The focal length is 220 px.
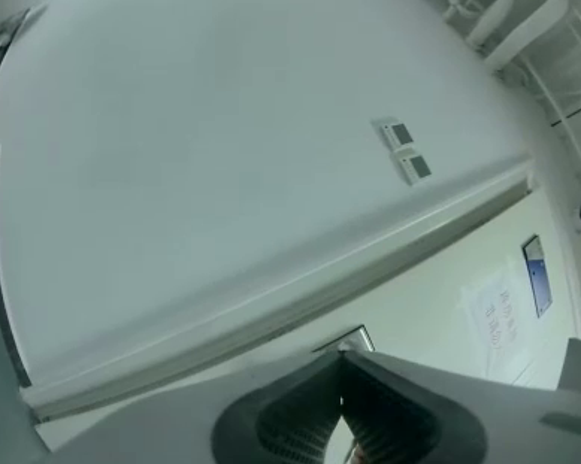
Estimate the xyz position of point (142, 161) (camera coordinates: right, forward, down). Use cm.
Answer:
(-37.2, 52.3, -17.2)

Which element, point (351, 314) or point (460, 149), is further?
point (460, 149)

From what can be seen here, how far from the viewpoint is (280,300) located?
448 millimetres

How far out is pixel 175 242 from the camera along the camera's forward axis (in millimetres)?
483

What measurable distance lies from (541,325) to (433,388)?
2.874 feet

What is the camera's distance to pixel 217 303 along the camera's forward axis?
456mm

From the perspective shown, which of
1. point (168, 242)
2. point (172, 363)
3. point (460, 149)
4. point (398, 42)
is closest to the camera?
point (172, 363)

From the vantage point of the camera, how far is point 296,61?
24.15 inches

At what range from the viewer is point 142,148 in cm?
53.1

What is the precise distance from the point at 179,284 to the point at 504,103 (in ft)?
4.595

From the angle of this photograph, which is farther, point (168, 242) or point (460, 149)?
point (460, 149)

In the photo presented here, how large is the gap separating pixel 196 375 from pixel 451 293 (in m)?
0.597

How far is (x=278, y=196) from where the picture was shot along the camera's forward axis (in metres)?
0.514

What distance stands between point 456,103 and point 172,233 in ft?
3.248

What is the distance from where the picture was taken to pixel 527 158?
0.600 metres

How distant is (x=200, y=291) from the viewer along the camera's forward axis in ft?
1.516

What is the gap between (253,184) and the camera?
51.9 cm

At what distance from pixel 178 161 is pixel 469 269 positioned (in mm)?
768

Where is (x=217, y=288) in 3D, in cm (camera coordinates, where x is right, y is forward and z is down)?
(-15.4, 46.4, 11.6)

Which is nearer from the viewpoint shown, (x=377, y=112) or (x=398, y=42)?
(x=377, y=112)

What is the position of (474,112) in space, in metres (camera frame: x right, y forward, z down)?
(0.677, 0.624, -0.475)

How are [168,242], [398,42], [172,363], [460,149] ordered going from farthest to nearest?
[398,42] → [460,149] → [168,242] → [172,363]

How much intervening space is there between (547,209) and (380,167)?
2.358 feet
